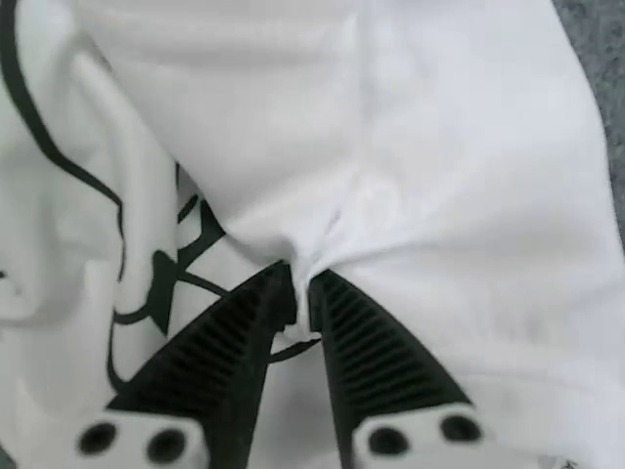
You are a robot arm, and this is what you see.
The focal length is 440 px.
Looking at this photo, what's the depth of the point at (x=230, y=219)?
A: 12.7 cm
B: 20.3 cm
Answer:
A
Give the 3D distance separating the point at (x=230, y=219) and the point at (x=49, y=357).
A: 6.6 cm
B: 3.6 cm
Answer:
A
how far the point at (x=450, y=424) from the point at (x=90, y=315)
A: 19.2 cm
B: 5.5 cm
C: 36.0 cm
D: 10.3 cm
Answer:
D
